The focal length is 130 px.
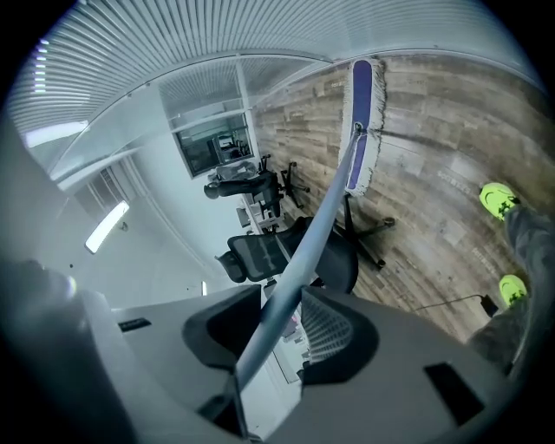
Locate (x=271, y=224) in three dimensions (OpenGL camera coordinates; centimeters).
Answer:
(-22.6, -0.1, -330.1)

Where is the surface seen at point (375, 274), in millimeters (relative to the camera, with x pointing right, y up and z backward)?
(902, -482, -1058)

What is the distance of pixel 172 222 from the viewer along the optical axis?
122.75 inches

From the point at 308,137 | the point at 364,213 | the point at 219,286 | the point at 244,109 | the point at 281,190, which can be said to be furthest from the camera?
the point at 219,286

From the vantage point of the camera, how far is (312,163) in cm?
138.4

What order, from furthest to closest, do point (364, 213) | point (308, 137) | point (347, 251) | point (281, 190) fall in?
point (281, 190) > point (308, 137) > point (364, 213) > point (347, 251)

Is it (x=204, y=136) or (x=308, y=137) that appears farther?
(x=204, y=136)

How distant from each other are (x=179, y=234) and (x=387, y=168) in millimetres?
4616

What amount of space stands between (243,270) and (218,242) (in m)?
3.542

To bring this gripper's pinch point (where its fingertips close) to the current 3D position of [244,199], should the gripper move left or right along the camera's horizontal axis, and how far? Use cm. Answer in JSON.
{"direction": "left", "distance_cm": 80.1}

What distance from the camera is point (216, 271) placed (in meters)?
4.839

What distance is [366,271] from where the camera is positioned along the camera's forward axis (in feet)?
3.833

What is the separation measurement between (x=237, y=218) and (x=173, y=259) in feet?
7.637

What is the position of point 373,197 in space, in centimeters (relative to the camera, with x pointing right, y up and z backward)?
(68.3, 19.9, -84.6)

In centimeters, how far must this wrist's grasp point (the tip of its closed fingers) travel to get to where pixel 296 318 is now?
162.7

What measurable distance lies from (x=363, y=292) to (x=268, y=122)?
9.588 ft

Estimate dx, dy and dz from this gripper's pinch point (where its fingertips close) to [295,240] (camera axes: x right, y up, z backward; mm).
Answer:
(87, -39, -619)

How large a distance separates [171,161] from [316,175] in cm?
328.6

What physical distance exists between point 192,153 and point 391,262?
427.0 centimetres

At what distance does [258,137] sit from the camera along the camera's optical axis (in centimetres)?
272.9

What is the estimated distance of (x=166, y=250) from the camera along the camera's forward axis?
3.030 m

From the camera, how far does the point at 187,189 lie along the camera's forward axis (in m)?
2.942

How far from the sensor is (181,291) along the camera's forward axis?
3050mm

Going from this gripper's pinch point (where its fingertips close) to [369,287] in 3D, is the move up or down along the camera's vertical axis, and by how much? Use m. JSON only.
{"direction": "down", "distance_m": 0.628}

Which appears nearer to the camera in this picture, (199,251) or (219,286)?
(199,251)

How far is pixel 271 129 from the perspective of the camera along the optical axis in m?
1.956

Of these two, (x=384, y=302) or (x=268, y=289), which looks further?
(x=268, y=289)
